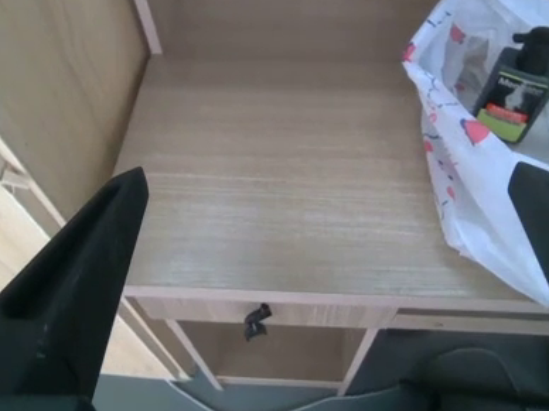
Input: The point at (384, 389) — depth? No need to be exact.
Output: roughly 103 cm
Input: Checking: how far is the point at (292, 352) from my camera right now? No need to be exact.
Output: roughly 96 cm
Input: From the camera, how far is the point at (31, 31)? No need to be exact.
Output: roughly 38 cm
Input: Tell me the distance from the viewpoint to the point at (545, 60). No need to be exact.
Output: roughly 43 cm
